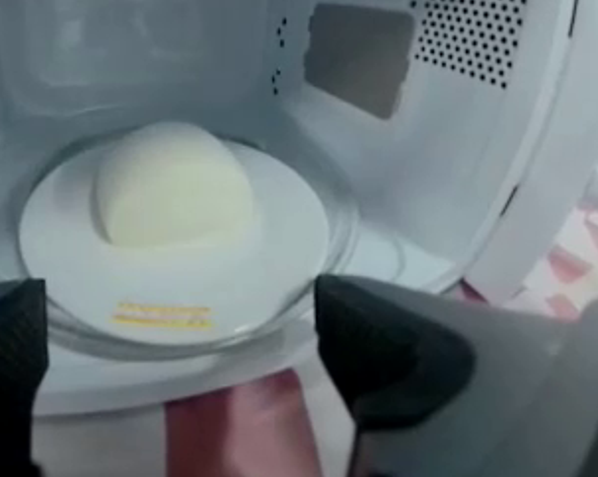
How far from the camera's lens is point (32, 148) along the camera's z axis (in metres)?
0.165

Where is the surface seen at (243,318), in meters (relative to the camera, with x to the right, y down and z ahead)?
(-0.022, 0.034, 0.132)

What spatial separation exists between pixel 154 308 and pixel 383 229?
0.139 m

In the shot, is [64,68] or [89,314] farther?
[64,68]

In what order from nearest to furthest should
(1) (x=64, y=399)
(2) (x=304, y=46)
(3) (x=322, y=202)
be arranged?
(1) (x=64, y=399), (3) (x=322, y=202), (2) (x=304, y=46)

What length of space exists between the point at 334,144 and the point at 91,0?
0.256m

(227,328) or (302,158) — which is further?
(302,158)

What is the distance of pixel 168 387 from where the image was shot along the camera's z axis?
121 millimetres

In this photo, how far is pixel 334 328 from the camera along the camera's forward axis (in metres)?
0.093

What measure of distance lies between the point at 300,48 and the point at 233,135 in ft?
0.344

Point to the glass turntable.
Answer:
(330, 221)

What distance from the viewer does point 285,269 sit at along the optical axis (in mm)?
152

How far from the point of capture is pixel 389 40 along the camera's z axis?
17.5cm

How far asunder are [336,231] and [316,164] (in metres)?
0.074

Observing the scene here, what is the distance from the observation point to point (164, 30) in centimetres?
21.5

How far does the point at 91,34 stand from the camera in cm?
17.9

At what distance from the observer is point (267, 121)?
0.925 feet

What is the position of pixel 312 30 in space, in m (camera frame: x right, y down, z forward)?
(0.025, -0.174, 0.226)
